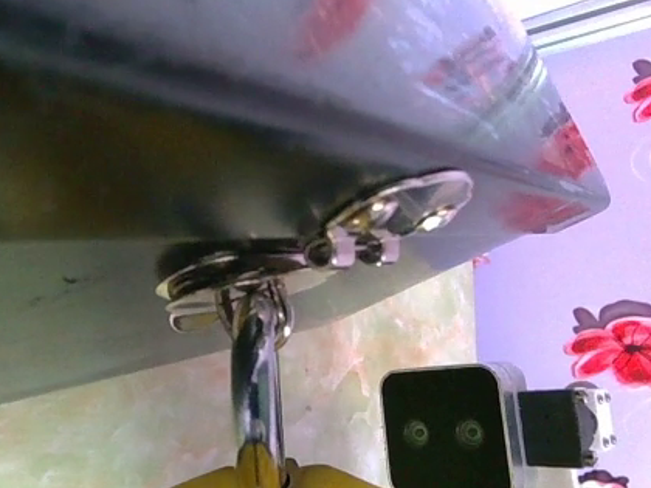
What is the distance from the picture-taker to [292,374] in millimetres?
296

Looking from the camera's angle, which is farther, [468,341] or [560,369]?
[560,369]

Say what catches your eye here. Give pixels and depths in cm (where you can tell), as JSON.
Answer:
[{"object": "shackle", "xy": [258, 395], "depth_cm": 7.3}, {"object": "hasp", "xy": [392, 219]}]

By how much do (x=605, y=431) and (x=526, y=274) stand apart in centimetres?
49.4

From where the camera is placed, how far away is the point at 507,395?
192 mm

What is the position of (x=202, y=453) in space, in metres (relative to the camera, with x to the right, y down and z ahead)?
(-0.048, 0.081, 0.229)

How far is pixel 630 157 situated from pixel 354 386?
467 millimetres

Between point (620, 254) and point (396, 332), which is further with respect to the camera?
point (620, 254)

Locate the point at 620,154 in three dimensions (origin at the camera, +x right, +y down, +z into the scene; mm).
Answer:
(310, -94, 675)

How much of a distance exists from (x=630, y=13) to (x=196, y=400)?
0.670m

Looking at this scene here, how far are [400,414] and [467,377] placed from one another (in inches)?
1.05

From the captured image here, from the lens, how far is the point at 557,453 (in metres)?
0.189

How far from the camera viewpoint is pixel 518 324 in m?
0.670

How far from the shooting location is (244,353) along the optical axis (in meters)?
0.074

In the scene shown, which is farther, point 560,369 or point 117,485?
point 560,369

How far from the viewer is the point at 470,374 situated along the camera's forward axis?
194 mm

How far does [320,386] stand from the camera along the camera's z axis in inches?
12.56

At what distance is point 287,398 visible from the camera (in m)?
0.289
